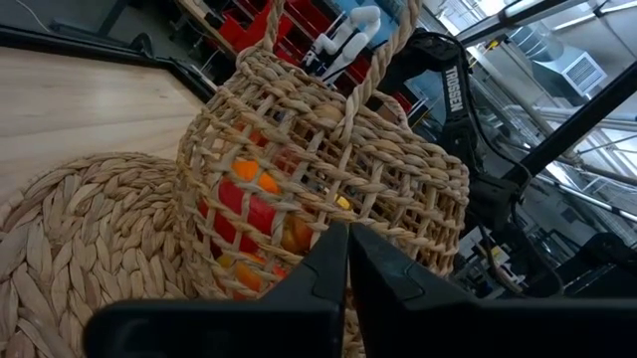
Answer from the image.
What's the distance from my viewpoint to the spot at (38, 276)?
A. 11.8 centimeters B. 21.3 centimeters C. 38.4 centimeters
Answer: B. 21.3 centimeters
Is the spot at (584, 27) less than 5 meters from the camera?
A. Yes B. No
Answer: A. Yes
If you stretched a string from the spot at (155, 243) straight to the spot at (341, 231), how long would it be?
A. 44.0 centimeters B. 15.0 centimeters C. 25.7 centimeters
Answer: C. 25.7 centimeters
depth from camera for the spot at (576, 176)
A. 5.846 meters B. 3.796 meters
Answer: B. 3.796 meters
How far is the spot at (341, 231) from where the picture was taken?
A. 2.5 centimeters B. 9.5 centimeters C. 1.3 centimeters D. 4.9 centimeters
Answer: B. 9.5 centimeters
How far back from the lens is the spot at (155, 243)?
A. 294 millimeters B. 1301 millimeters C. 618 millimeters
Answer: A. 294 millimeters
